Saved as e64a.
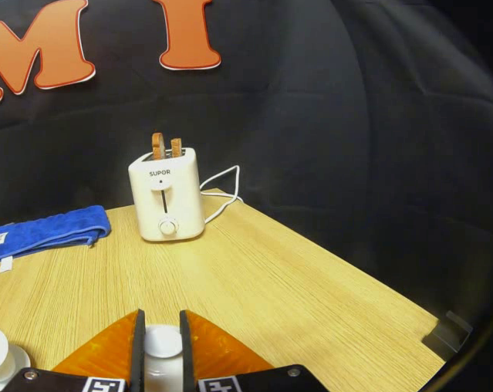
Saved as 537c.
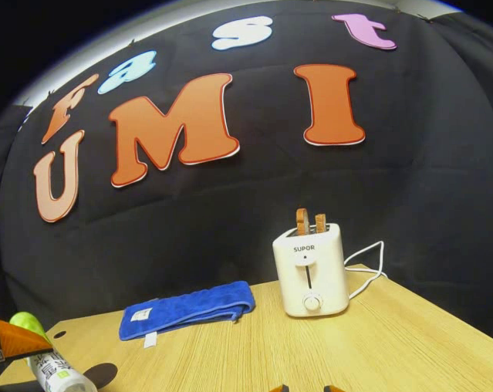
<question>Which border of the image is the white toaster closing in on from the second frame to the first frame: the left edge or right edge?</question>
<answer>Left edge</answer>
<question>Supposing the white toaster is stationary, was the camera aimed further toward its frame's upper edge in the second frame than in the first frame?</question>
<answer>Yes</answer>
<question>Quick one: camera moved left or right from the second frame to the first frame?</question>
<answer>Right</answer>
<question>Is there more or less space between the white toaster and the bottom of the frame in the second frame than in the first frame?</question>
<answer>Less</answer>
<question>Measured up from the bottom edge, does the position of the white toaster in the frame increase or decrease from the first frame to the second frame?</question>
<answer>Decrease</answer>
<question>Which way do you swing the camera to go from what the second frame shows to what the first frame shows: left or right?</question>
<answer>Right</answer>
